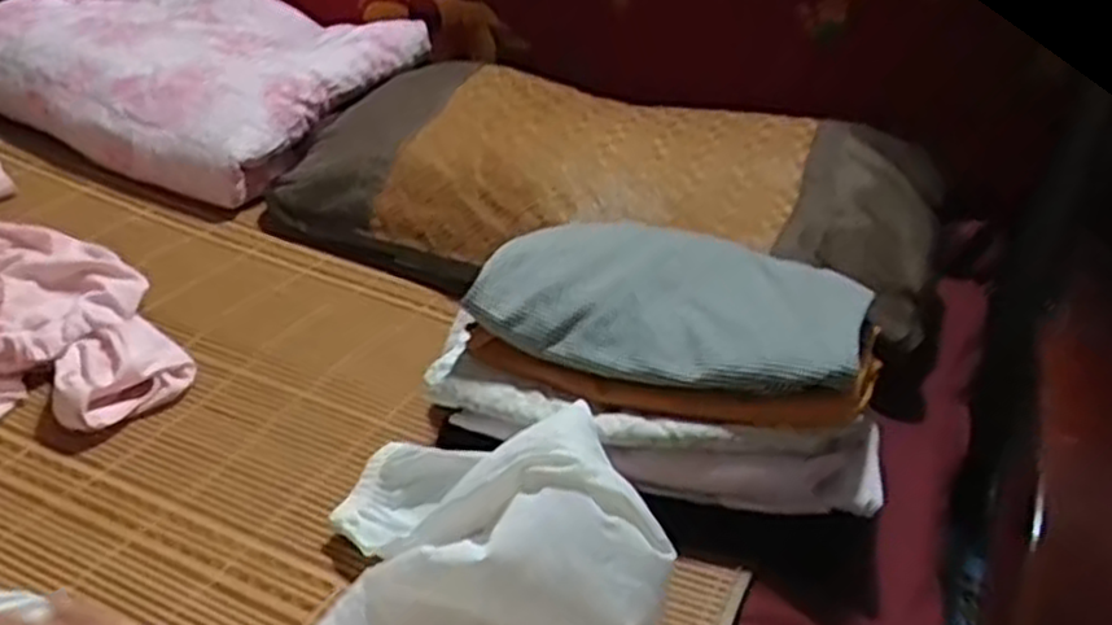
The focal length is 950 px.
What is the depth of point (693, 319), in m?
0.637
